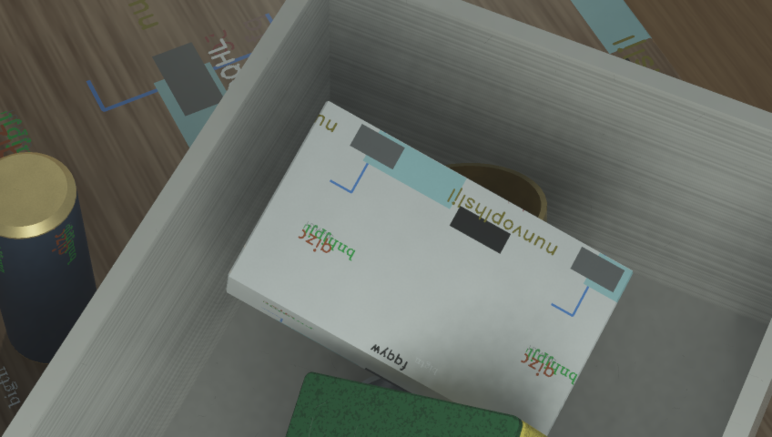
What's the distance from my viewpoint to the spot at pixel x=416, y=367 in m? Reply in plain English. The spot at pixel x=416, y=367 lies at roughly 0.903 metres from the camera.
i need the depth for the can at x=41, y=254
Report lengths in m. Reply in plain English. In this image, the depth of the can at x=41, y=254 is roughly 0.993 metres.
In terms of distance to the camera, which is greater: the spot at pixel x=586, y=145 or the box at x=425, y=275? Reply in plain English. Between the spot at pixel x=586, y=145 and the box at x=425, y=275, the greater distance from the camera belongs to the spot at pixel x=586, y=145.
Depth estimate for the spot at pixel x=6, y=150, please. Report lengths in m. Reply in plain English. The camera depth at the spot at pixel x=6, y=150 is 1.168 metres.
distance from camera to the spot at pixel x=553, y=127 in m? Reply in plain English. The image puts the spot at pixel x=553, y=127 at a depth of 1.050 metres.
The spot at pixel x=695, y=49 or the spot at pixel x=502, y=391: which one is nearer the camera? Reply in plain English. The spot at pixel x=695, y=49 and the spot at pixel x=502, y=391 differ in depth, and the closer of them is the spot at pixel x=502, y=391.
